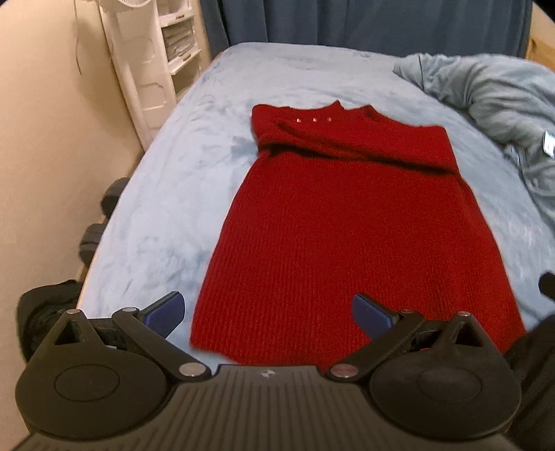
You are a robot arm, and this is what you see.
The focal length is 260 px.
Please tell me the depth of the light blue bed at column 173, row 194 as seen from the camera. It's roughly 42.5 cm from the lens.
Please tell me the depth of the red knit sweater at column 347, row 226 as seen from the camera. It's roughly 35.4 cm from the lens.
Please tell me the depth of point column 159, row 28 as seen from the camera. It's roughly 72.3 cm from the lens.
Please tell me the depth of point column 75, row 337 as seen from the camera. It's roughly 7.2 cm from the lens.
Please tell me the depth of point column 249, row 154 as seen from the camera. It's roughly 48.0 cm from the lens.
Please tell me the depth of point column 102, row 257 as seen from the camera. It's roughly 34.8 cm from the lens.
